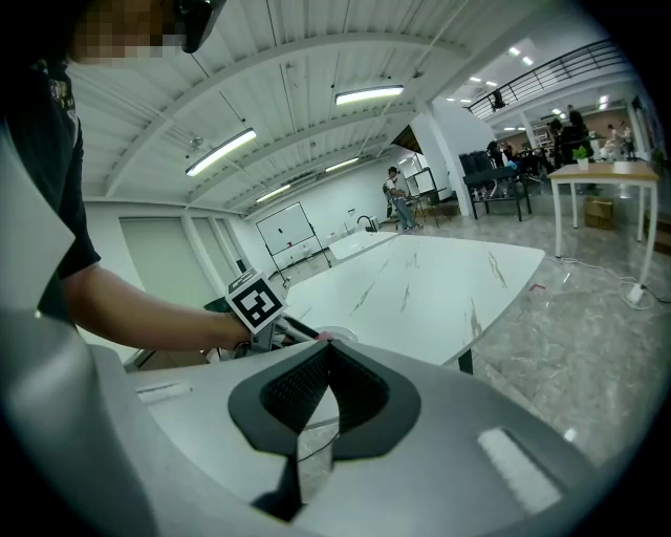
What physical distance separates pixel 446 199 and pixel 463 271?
466.0 centimetres

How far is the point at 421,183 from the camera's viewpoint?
2861mm

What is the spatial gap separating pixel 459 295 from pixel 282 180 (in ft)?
16.637

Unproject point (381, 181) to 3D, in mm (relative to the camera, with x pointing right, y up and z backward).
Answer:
(1571, 2784, -4872)

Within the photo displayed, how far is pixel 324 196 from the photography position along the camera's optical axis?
4.808 metres

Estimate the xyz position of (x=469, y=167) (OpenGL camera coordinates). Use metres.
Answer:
(3.078, 2.225, -2.623)

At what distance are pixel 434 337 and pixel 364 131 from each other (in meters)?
5.122

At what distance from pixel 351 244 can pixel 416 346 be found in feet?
6.761

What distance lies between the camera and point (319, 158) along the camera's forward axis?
166.11 inches

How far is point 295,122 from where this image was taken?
7.472 ft

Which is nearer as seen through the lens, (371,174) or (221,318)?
(221,318)

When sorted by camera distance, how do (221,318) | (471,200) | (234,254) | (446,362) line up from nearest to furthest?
(446,362)
(221,318)
(471,200)
(234,254)

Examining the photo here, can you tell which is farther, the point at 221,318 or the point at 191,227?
the point at 191,227

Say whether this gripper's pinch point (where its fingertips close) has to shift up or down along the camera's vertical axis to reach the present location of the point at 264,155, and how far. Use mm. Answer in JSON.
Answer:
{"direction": "up", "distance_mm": 2266}

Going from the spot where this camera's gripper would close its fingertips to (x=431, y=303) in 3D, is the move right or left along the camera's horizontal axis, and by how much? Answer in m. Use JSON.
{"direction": "right", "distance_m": 0.213}

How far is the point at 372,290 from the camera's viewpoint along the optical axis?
469mm

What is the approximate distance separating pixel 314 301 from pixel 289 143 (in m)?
3.446

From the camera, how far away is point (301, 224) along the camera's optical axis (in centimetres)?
373.3

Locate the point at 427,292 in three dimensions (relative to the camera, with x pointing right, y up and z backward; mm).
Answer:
(220, -65, -342)

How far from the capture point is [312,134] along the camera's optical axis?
105.62 inches

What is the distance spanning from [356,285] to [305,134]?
3510 mm

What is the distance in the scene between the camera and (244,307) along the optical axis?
0.653ft

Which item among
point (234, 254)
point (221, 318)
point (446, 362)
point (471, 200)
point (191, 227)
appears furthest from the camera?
point (234, 254)

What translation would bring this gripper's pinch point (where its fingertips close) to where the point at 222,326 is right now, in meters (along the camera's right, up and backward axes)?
(-0.160, -0.040, -0.093)

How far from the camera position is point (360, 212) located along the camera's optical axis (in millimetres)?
4941

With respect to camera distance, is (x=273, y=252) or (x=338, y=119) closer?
(x=338, y=119)

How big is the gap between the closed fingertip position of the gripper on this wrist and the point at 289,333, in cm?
15.3
